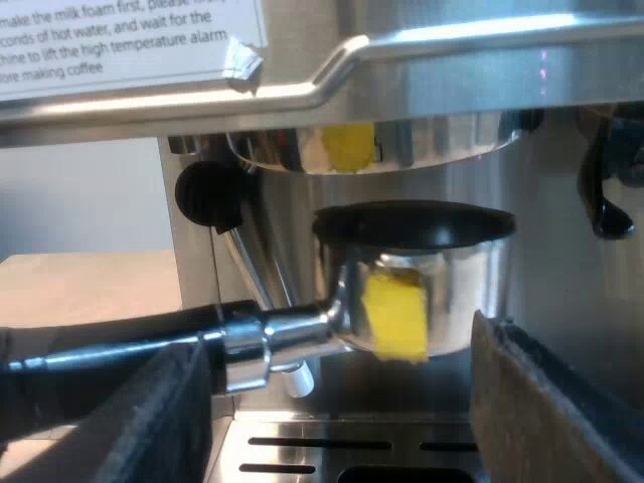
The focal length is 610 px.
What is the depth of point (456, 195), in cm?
25.6
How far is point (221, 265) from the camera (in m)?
0.281
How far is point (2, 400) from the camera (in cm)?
16.7
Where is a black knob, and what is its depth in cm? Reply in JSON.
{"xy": [207, 197], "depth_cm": 24.8}
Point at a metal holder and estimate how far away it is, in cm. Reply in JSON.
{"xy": [422, 291], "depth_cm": 18.1}
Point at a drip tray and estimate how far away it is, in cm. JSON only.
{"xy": [302, 444], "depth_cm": 28.9}
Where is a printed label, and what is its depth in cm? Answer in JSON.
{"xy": [121, 40], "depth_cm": 12.9}
